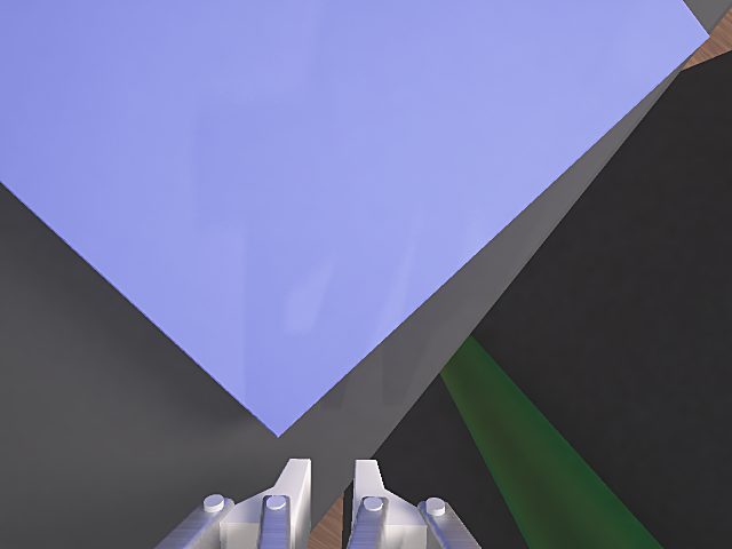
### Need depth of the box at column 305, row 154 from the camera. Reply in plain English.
I'd say 11.3 centimeters.

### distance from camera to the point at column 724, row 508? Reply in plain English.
Close to 29.8 centimeters.

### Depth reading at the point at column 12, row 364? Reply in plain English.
It's about 14.2 centimeters away.

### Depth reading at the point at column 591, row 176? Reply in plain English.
Its depth is about 13.9 centimeters.

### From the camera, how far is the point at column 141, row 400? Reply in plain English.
The camera is 14.6 centimeters from the point at column 141, row 400.

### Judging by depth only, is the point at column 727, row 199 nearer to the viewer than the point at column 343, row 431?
no

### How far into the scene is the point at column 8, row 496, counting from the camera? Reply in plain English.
I'd estimate 15.0 centimeters.

